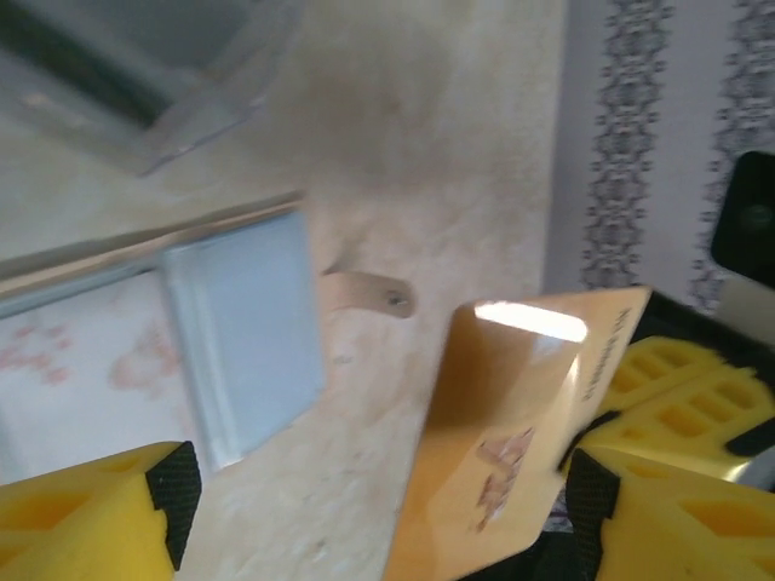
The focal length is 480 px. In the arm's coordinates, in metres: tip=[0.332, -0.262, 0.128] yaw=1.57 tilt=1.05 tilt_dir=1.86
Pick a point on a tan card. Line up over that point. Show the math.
Tan card: at (515, 424)
Where the gripper would land: (94, 368)
Offset right in the image ≈ 0.024 m
Offset up in the image ≈ 0.004 m
Image right, in the arm's axes = (cos(yaw), sin(yaw)) = (cos(1.57), sin(1.57)) = (0.001, 1.000)
Image up, in the arm's axes = (-sin(yaw), cos(yaw)) = (-1.000, 0.001)
Move = offset right × image right + offset up × image up = 0.024 × (0.001, 1.000) + 0.004 × (-1.000, 0.001) = (-0.004, 0.024) m
New position = tip + move = (0.332, -0.262) + (-0.004, 0.024) = (0.328, -0.238) m
Length of the move = √((-0.004)² + 0.024²) = 0.024 m
Lined up already (within 0.02 m)? 0.024 ≥ 0.02, so no
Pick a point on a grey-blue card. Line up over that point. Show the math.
Grey-blue card: at (244, 340)
Where the gripper would land: (94, 368)
Offset right in the image ≈ 0.059 m
Offset up in the image ≈ -0.006 m (measured parallel to the ground, though from here the point appears above the landing spot)
Image right, in the arm's axes = (cos(yaw), sin(yaw)) = (cos(1.57), sin(1.57)) = (0.001, 1.000)
Image up, in the arm's axes = (-sin(yaw), cos(yaw)) = (-1.000, 0.001)
Move = offset right × image right + offset up × image up = 0.059 × (0.001, 1.000) + (-0.006) × (-1.000, 0.001) = (0.006, 0.059) m
New position = tip + move = (0.332, -0.262) + (0.006, 0.059) = (0.338, -0.203) m
Length of the move = √(0.006² + 0.059²) = 0.059 m
Lined up already (within 0.02 m)? 0.059 ≥ 0.02, so no
